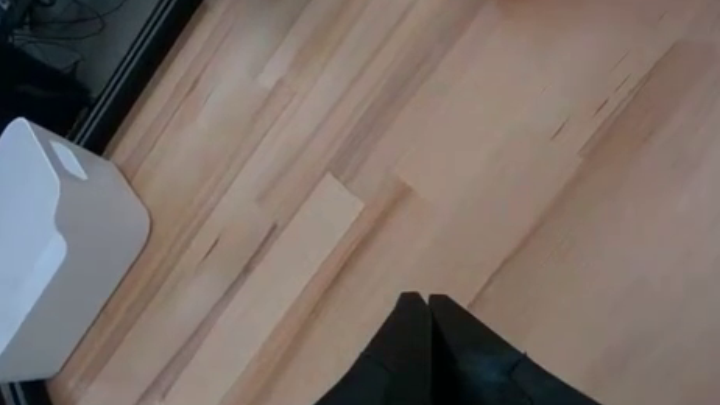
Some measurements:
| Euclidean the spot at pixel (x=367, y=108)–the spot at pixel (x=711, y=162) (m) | 0.201 |
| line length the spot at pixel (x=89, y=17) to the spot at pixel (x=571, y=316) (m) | 3.074 |
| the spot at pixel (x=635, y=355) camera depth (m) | 0.214 |
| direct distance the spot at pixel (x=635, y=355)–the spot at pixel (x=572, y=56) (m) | 0.159 |
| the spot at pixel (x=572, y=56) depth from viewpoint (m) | 0.273 |
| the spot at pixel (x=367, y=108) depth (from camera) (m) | 0.342 |
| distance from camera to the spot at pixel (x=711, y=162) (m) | 0.221 |
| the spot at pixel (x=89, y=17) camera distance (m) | 2.726 |
